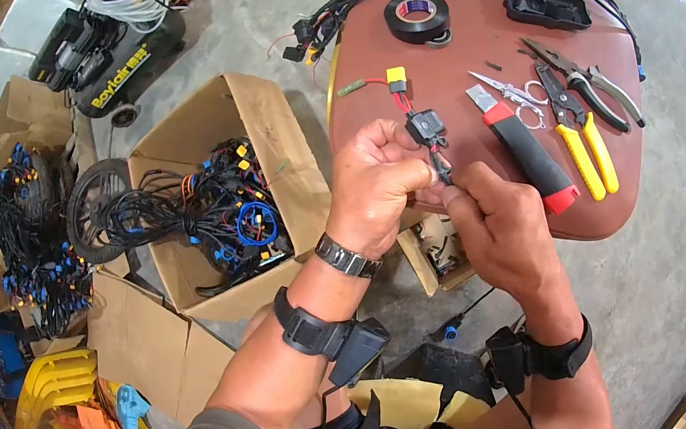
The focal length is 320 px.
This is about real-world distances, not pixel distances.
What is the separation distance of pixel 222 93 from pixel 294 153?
0.732 ft

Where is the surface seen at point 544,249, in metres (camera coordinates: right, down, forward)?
(0.158, 0.024, 0.210)

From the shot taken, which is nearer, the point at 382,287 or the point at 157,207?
the point at 157,207

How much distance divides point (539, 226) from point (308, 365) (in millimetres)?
233

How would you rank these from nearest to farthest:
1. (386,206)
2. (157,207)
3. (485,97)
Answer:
(386,206)
(485,97)
(157,207)

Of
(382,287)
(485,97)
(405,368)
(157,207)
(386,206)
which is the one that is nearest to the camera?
(386,206)

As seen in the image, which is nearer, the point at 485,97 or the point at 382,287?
the point at 485,97

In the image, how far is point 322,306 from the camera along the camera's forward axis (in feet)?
0.852

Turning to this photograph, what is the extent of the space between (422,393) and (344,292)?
1.220 feet

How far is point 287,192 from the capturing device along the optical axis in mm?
539

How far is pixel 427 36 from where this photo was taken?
296 millimetres

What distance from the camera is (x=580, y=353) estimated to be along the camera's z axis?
0.648 ft

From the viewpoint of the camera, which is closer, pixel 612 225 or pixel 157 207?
pixel 612 225

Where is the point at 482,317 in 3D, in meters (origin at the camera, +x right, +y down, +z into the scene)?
(0.358, 0.257, 0.721)

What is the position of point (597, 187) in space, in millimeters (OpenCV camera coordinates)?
(264, -38, 251)

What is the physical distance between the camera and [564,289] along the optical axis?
215 mm

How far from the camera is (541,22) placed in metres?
0.258

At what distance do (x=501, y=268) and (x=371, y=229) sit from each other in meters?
0.106

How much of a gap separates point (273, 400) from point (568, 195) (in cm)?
35.0

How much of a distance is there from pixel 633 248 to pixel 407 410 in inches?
29.57

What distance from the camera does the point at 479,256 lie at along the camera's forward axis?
0.226m

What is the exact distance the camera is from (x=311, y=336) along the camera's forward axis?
0.846ft

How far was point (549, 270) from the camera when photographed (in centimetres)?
21.2
